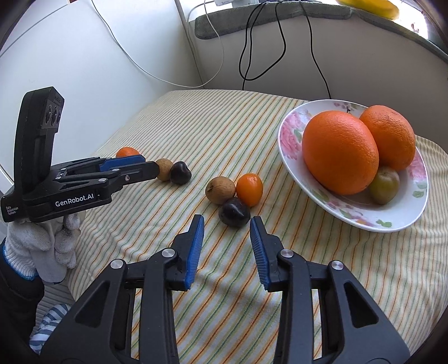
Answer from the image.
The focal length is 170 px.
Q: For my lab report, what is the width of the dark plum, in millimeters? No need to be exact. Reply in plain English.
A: I'd estimate 25 millimetres.
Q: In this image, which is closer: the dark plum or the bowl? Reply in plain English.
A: That would be the dark plum.
